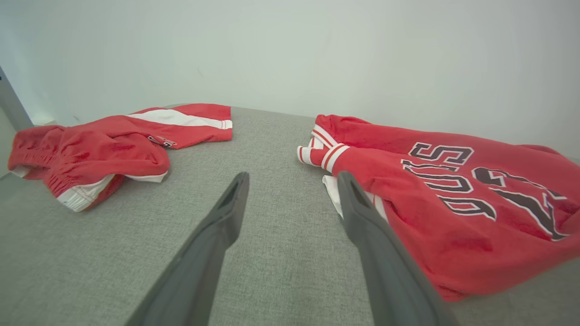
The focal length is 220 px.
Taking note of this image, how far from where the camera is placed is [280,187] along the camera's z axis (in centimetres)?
24.5

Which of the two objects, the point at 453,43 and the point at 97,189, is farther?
the point at 453,43

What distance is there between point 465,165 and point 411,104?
372mm

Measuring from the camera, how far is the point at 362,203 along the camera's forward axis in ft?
0.29

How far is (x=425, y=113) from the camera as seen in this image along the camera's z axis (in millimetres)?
568

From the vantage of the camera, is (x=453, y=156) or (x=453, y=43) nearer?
(x=453, y=156)

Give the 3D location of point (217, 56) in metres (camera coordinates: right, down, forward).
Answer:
(-0.186, -0.300, 0.550)

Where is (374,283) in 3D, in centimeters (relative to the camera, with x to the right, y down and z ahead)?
(2.6, 3.5, 6.8)

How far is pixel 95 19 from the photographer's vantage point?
0.53 m

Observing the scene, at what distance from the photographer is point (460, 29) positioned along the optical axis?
0.46 meters

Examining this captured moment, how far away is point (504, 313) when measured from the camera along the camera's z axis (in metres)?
0.16

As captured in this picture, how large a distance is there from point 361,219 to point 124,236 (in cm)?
20.8

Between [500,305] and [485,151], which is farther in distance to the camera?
[485,151]

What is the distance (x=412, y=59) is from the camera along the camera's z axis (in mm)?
505

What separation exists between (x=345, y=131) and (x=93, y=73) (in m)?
0.75

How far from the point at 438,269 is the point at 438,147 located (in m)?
0.18

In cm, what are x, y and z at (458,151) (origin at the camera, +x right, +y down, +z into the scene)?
(20.3, -2.7, 25.8)

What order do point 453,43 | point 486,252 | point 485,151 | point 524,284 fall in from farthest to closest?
point 453,43
point 485,151
point 524,284
point 486,252

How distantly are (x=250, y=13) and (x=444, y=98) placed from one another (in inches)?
20.34

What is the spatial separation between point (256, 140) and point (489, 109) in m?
0.61

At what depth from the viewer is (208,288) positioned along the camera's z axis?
0.221 feet

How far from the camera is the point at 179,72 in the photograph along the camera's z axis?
58.1cm

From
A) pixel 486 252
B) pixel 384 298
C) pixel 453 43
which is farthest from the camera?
pixel 453 43
